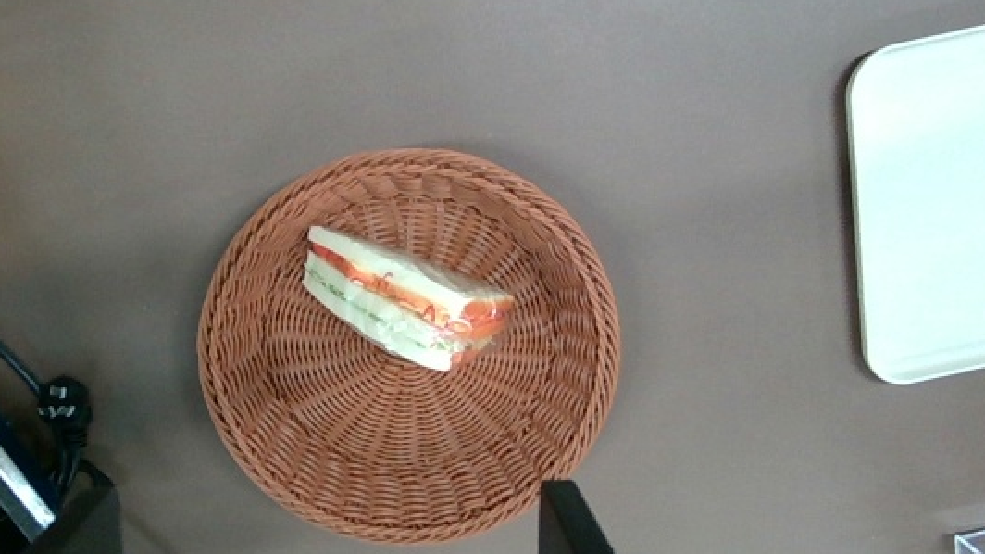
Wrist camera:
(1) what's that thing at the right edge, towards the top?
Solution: a white tray with rounded corners
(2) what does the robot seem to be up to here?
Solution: it seems to be moving a sandwich into or out of a basket.
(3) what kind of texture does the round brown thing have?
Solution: woven, like wicker
(4) How wide does the sandwich near [404, 297] measure? Tell me briefly.
Solution: The sandwich near [404, 297]: about 2.3 inches.
(5) What's the end-to-end length of the sandwich near [404, 297]? Tell me briefly.
Solution: 5.6 inches or so.
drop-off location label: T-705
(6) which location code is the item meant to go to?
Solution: T-705
(7) I'm trying to tell which is farther from the camera, the sandwich near [404, 297] or the cream tray near [935, 225]. Tell me briefly.
Solution: I'd go with the cream tray.
